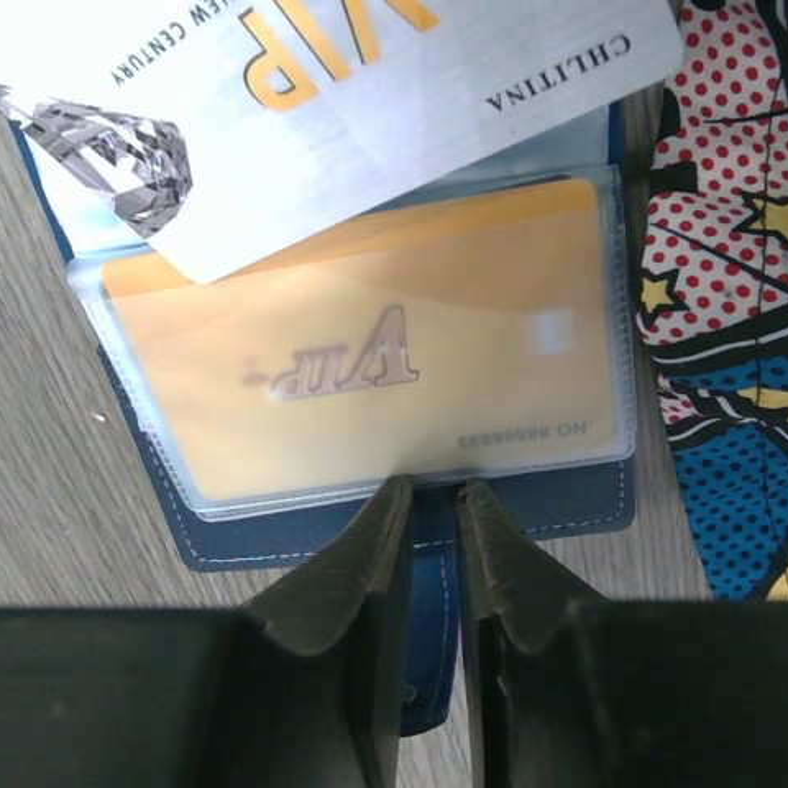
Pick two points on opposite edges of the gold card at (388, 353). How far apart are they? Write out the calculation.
Physical span ≈ 8.9 cm
Edge pixels: (148, 396), (614, 314)
Span in pixels = √((614 − 148)² + (396 − 314)²) = 473 px
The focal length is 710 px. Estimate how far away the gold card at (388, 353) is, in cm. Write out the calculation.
Distance = focal length × physical span ÷ span in pixels = 710 × 8.9 ÷ 473 = 13.4 cm
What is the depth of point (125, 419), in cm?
15.3
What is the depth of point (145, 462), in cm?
15.3
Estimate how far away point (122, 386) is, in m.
0.139
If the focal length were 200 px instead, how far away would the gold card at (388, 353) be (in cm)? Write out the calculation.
Distance = focal length × physical span ÷ span in pixels = 200 × 8.9 ÷ 473 = 3.8 cm
